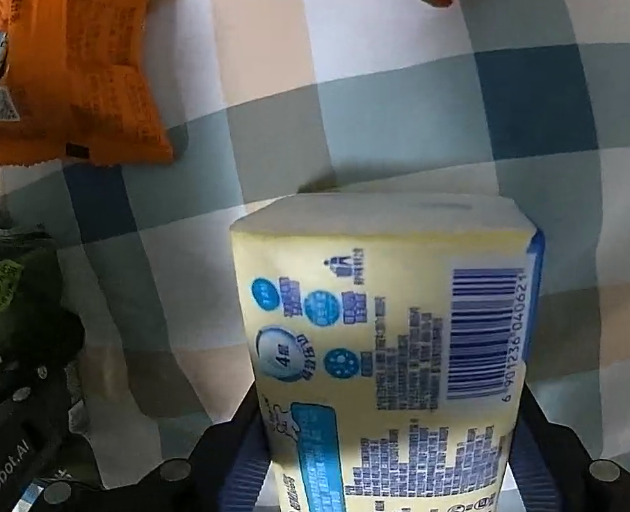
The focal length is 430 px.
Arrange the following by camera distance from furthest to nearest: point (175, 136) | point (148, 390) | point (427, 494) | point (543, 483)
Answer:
1. point (148, 390)
2. point (175, 136)
3. point (427, 494)
4. point (543, 483)

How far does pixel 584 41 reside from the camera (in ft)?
0.28

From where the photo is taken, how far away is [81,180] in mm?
138

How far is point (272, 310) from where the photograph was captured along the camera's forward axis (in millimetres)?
89

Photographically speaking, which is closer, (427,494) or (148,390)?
(427,494)

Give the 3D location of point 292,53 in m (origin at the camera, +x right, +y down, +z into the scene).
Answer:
(-0.008, -0.054, 0.107)

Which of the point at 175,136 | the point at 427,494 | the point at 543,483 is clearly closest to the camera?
the point at 543,483

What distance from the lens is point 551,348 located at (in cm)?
11.5

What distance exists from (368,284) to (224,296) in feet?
0.22

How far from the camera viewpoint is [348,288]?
83mm

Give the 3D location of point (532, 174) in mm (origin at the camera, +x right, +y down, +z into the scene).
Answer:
(56, -22, 100)

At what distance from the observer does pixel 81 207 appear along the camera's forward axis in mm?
141

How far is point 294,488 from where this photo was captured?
105 millimetres

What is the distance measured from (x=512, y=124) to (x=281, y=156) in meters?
0.06

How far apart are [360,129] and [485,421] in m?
0.08

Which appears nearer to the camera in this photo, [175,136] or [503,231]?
[503,231]

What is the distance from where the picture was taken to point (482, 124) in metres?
0.10

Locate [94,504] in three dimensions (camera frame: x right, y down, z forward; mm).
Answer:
(-49, 50, 70)

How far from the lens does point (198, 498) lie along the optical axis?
0.242 feet

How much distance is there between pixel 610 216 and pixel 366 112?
0.239 ft

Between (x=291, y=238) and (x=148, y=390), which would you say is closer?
(x=291, y=238)

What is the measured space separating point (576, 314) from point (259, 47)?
0.395 feet

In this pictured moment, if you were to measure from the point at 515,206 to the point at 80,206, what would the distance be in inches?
5.63
